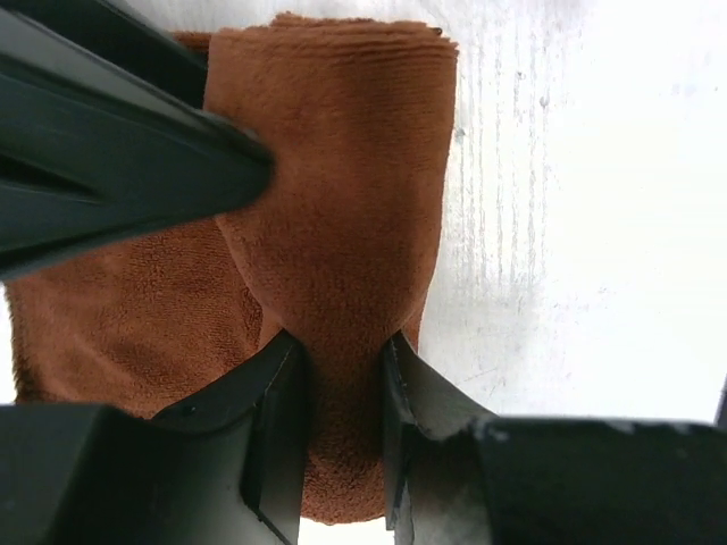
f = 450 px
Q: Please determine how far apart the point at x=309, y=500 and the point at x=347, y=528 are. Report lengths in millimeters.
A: 95 millimeters.
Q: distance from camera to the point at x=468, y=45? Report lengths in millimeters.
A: 135 millimeters.
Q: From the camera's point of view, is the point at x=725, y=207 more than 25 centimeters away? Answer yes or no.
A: No.
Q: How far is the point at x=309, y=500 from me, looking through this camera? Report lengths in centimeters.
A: 13.3 centimeters.
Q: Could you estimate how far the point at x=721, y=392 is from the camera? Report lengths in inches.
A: 6.8 inches.
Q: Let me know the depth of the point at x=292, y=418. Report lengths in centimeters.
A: 10.3 centimeters.
